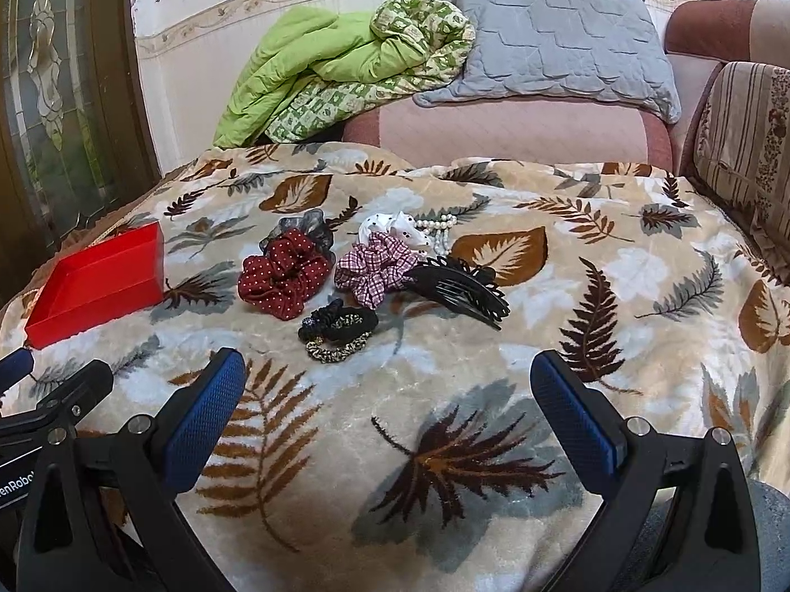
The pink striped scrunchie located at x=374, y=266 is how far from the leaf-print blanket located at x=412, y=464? About 8.5in
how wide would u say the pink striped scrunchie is About 2.7in
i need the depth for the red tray About 16.9in
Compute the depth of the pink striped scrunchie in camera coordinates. About 14.5in
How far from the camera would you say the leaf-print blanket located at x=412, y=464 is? About 7.6in
